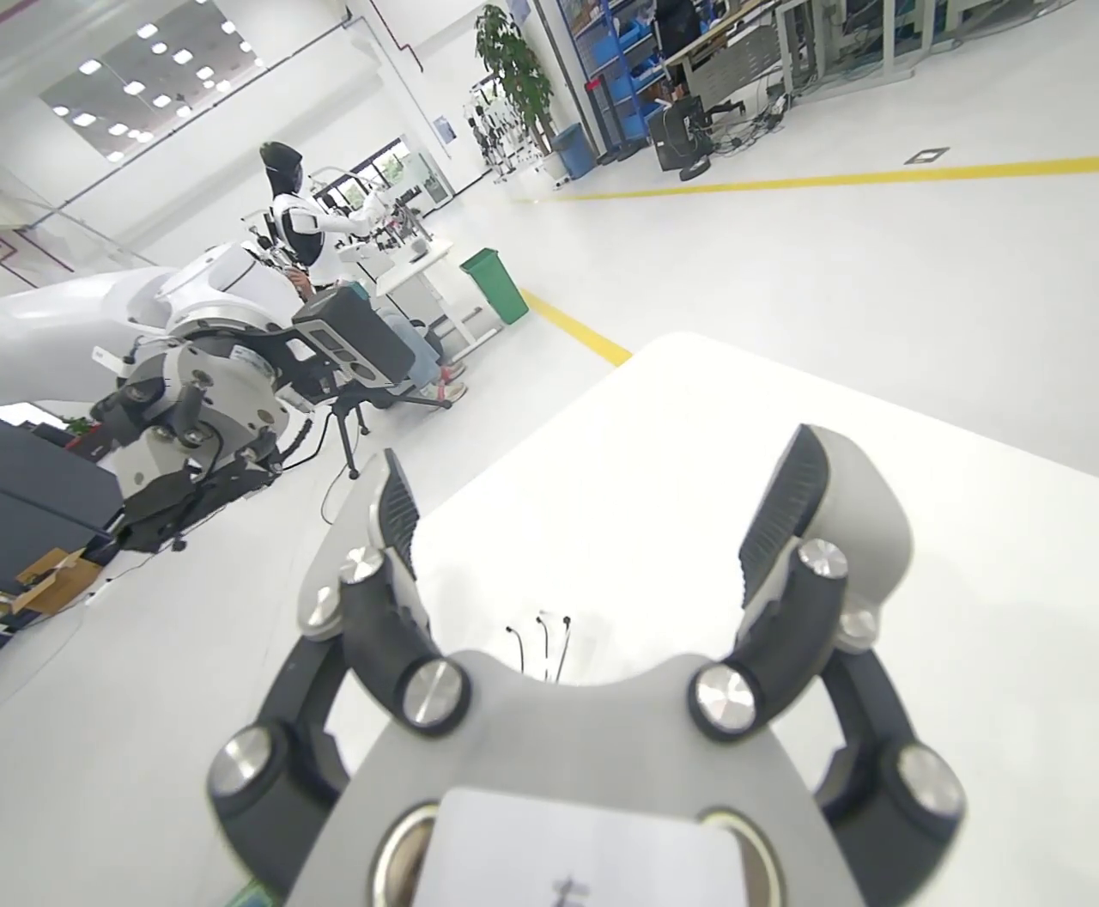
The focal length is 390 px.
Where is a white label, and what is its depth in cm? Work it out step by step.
Position in the image: (498, 849)
Endpoints: (429, 847), (737, 847)
Apparent size = 737 - 429 = 308 px
Actual size ~ 3.5 cm
Depth = focal length * actual size / apparent size = 390 * 3.5 / 308 = 4.4 cm
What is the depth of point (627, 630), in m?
0.300
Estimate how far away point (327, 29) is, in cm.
481.0
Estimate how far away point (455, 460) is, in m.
1.908
